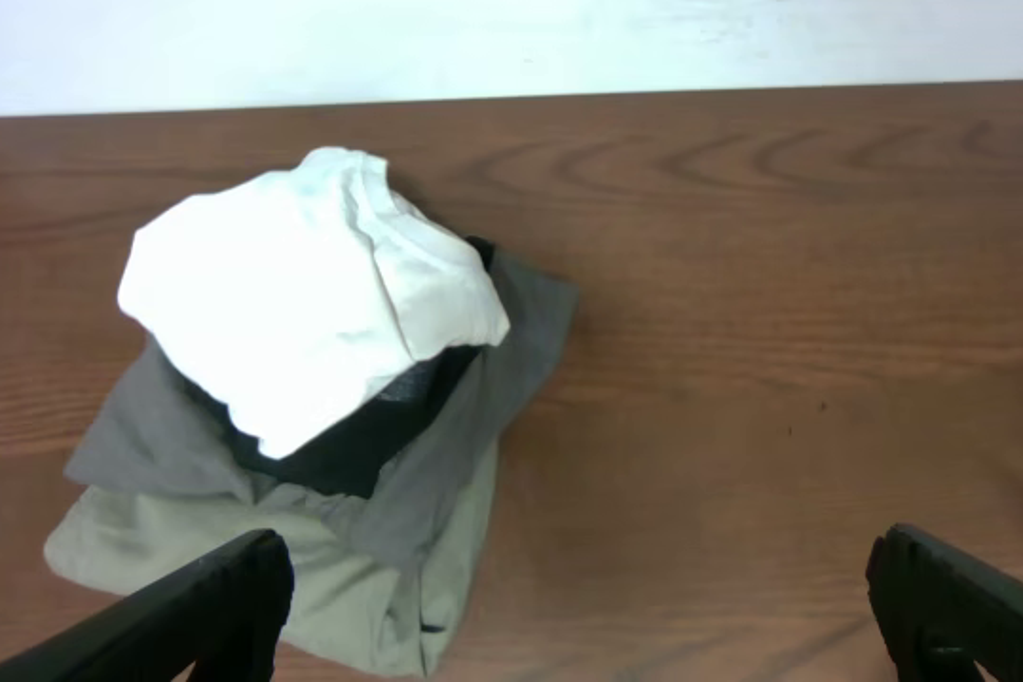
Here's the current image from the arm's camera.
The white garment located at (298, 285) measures 17.7 cm across.
